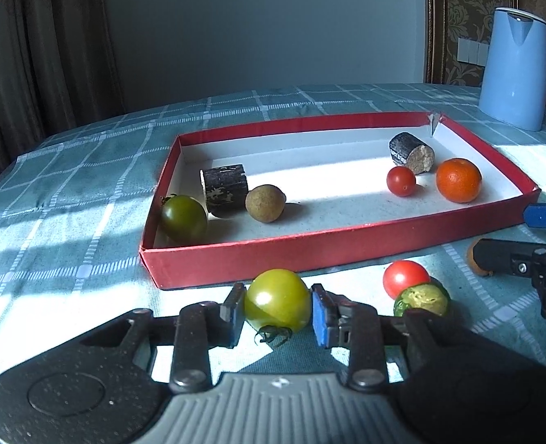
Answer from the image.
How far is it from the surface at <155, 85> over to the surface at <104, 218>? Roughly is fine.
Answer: 1072 mm
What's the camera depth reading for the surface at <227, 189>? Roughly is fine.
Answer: 227 mm
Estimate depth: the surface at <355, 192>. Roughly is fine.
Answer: 258 mm
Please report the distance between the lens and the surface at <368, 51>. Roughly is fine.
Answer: 955 mm
